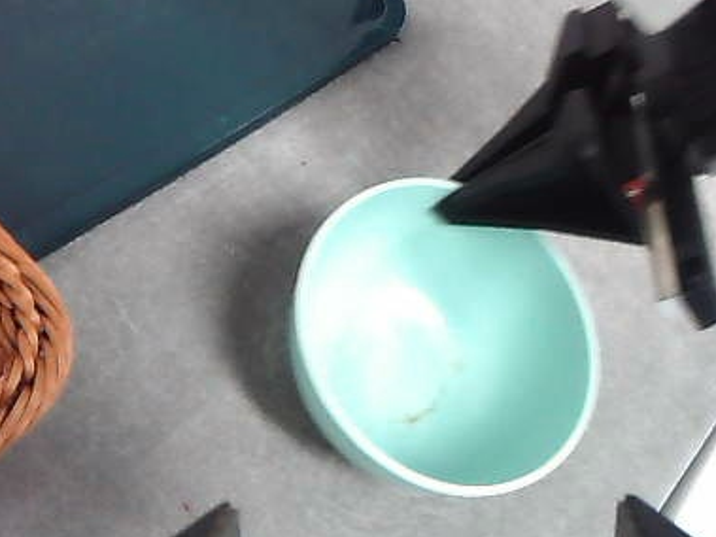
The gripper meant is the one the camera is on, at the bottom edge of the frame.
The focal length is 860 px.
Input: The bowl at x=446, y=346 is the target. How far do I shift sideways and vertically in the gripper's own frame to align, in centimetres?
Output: right: 0.5 / down: 7.0
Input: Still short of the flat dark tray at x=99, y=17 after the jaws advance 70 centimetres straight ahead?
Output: no
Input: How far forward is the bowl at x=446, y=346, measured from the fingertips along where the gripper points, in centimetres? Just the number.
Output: 23.7
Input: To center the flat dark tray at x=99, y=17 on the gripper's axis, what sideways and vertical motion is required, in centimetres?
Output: left: 14.3 / up: 6.2
